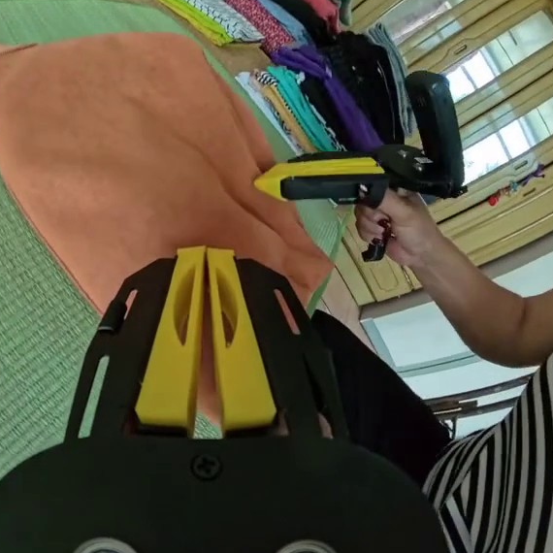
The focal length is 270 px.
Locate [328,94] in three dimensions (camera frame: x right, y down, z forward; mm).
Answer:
(147, -427, 569)

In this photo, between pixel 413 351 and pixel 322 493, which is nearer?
pixel 322 493

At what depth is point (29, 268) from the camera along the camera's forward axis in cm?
16.5

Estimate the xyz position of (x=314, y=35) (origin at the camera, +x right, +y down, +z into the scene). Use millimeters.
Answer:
(213, -925, 819)

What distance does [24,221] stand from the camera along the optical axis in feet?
0.549

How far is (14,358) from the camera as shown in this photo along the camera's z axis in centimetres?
14.0

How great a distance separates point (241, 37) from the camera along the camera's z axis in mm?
601

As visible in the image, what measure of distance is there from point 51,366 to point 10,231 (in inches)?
4.99

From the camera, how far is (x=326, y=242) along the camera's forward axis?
0.554 meters

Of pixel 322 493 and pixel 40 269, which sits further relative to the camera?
pixel 40 269

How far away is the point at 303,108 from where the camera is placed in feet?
1.913

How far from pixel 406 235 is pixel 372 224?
0.039m

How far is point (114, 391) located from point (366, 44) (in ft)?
3.735

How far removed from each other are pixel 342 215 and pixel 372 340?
1.615m

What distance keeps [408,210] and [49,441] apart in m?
0.387

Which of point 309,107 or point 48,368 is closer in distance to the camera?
point 48,368

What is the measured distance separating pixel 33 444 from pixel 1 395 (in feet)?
0.157

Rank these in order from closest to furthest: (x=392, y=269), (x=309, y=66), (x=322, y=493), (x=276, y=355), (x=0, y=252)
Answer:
(x=322, y=493)
(x=276, y=355)
(x=0, y=252)
(x=309, y=66)
(x=392, y=269)

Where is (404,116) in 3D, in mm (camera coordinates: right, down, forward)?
(477, -536, 820)

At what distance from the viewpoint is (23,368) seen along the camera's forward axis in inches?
5.66

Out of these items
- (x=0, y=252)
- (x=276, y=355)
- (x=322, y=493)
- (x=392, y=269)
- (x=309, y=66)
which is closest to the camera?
(x=322, y=493)

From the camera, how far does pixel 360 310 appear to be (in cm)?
199.0

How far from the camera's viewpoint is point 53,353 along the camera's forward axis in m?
0.166
